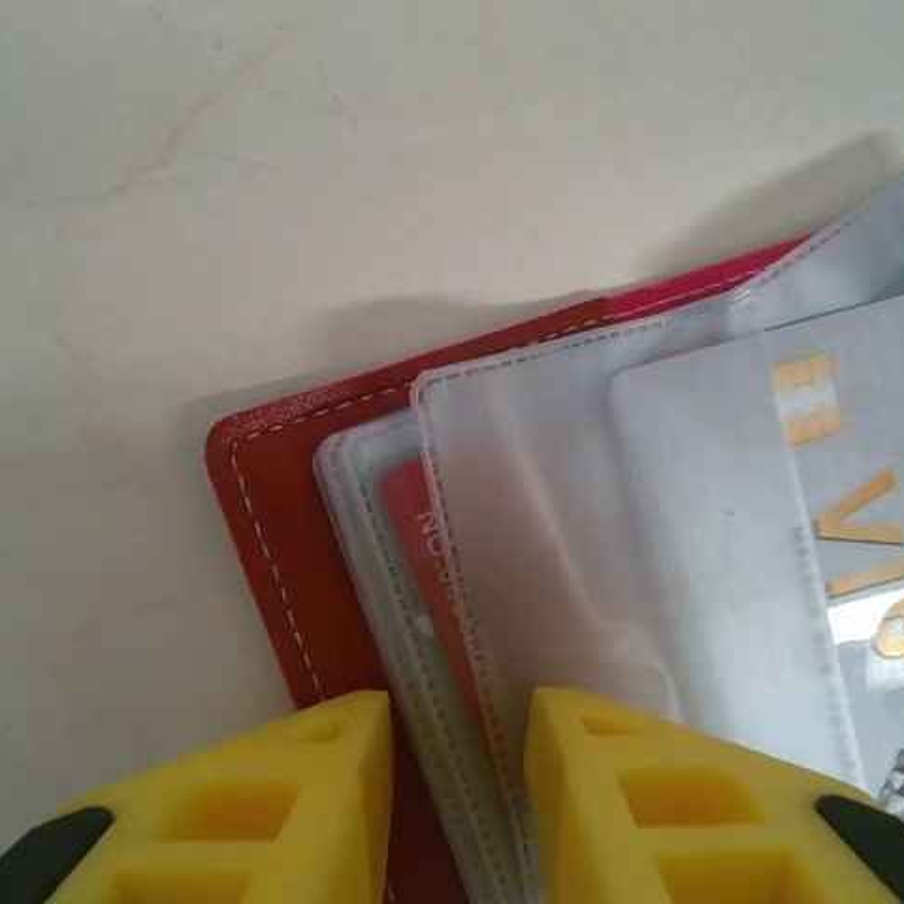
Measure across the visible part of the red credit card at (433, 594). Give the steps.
Physical size ≈ 3.0 cm
Opposite edges: (398, 466), (460, 691)
Size in pixels = √((460 − 398)² + (691 − 466)²) = 233 px
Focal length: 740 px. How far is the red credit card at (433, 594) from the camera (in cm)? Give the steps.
Distance from the camera = focal length × physical size / size in pixels = 740 × 3.0 / 233 = 9.5 cm
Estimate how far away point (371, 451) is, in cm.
9.0
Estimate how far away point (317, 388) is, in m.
0.096
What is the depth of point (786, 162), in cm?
11.3
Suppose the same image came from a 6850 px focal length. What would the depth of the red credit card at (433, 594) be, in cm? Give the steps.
Distance from the camera = focal length × physical size / size in pixels = 6850 × 3.0 / 233 = 88.2 cm
